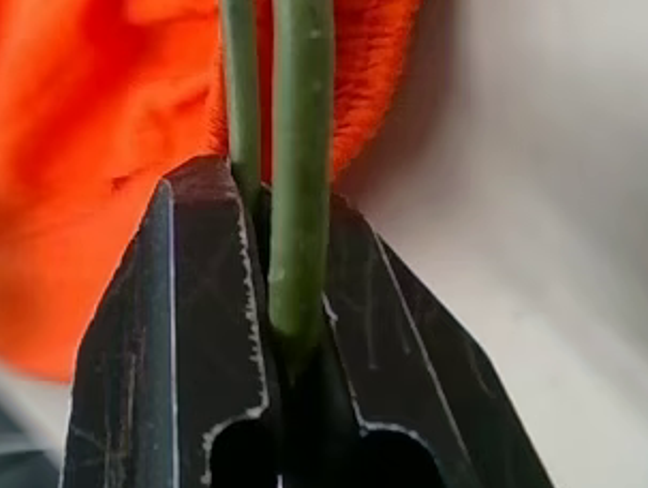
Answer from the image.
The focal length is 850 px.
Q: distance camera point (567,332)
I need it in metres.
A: Roughly 0.155 m.
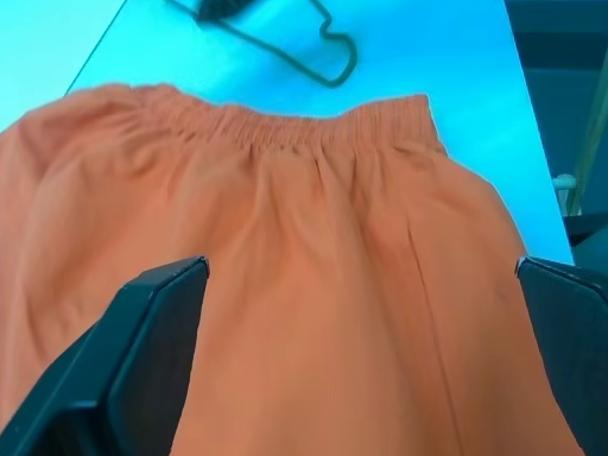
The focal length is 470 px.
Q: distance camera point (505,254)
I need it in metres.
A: Roughly 0.225 m.
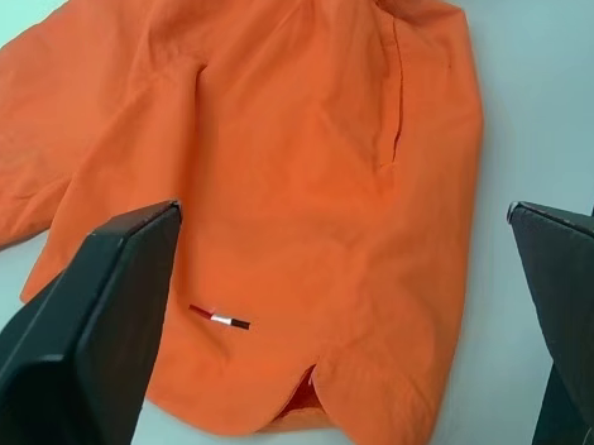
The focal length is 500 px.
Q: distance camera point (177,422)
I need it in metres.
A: Roughly 0.263 m.
